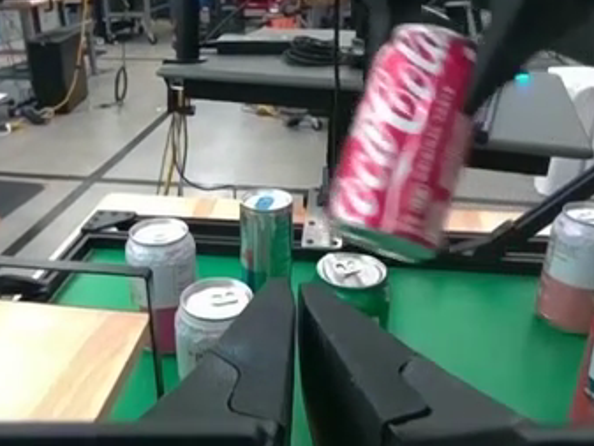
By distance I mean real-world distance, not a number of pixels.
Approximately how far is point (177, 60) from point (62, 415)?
0.980 meters

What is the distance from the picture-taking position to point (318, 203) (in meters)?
0.837

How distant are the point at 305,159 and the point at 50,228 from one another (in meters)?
1.446

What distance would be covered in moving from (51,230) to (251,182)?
1.016 m

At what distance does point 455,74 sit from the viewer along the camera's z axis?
1.020 ft

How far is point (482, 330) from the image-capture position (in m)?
0.609

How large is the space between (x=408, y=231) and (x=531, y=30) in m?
0.125

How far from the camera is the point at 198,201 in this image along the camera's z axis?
873mm

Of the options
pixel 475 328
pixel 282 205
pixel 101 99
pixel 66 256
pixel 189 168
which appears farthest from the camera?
pixel 101 99

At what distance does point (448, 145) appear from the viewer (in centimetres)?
31.3

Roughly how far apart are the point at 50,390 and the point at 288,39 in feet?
3.467

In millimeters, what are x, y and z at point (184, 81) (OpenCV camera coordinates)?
(-225, -279, 1107)

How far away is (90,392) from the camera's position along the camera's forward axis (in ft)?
0.980

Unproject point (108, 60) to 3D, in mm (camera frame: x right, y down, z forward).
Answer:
(-1792, -1539, 5221)

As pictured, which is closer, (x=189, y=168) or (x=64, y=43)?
(x=189, y=168)

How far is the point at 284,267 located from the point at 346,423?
51.4 cm

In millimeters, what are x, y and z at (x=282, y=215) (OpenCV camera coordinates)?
(-15, -7, 559)

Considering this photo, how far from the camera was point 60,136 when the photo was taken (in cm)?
367.4

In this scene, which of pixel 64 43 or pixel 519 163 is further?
pixel 64 43

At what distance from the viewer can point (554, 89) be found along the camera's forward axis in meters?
1.295

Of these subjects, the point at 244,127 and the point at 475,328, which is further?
the point at 244,127

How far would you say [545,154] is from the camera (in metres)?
0.965

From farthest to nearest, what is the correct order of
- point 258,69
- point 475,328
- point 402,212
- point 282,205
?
1. point 258,69
2. point 475,328
3. point 282,205
4. point 402,212
